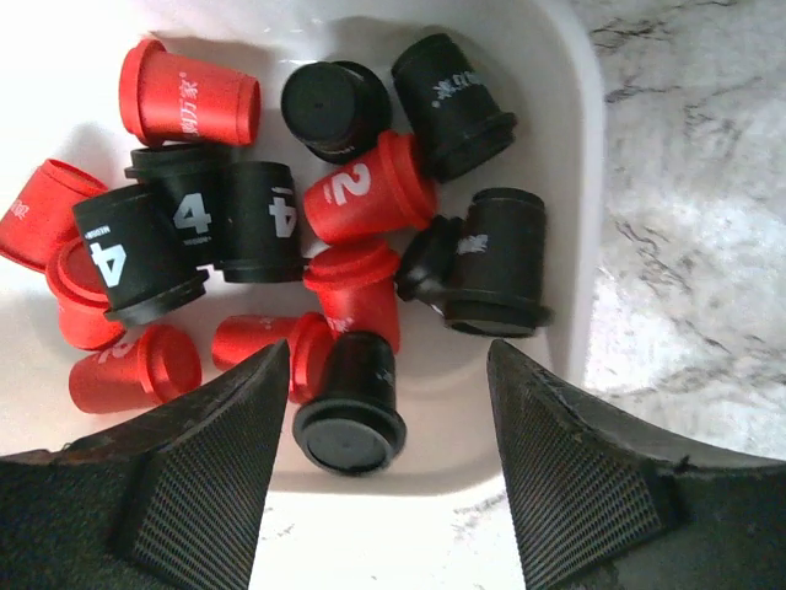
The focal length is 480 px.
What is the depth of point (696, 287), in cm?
19.4
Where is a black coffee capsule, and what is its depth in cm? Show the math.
Location: (462, 129)
Edge pixels: (411, 47), (483, 163)
Size in pixels = √((483 − 411)² + (163 − 47)²) = 137 px
True size ≈ 4.6 cm
Depth = focal length × true size / size in pixels = 480 × 4.6 / 137 = 16.1 cm
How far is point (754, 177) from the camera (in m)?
0.183
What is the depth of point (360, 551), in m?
0.238
